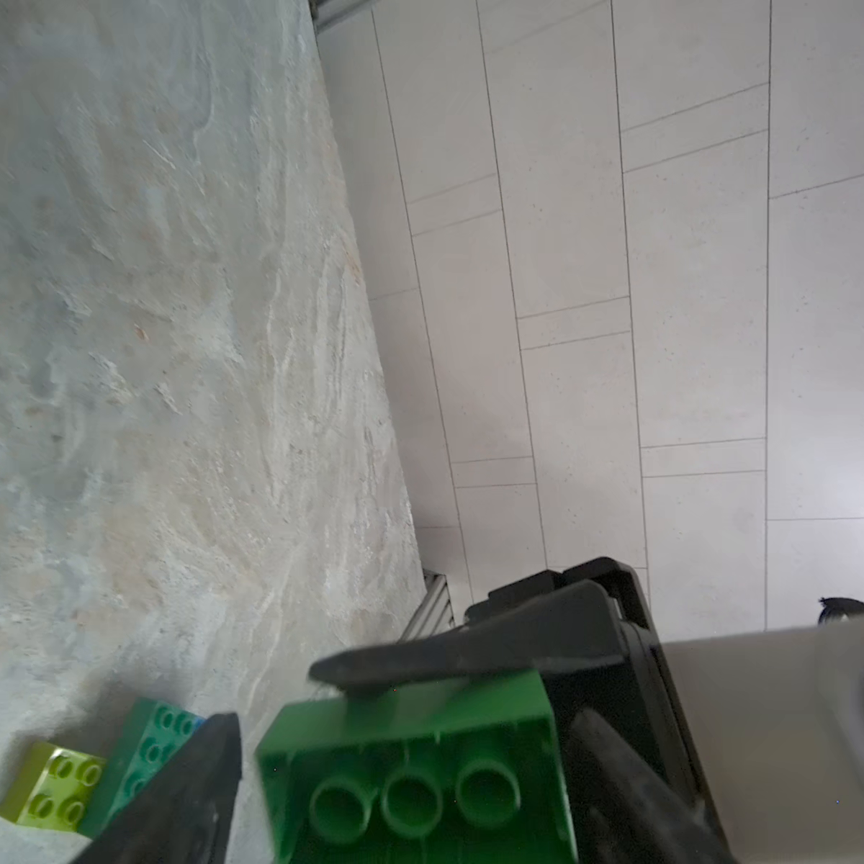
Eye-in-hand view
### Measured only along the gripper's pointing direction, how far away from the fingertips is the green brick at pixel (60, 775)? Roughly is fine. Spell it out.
eighty-eight millimetres

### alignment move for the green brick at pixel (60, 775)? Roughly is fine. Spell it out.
left: one hundred seventy-five millimetres; down: one hundred sixty millimetres

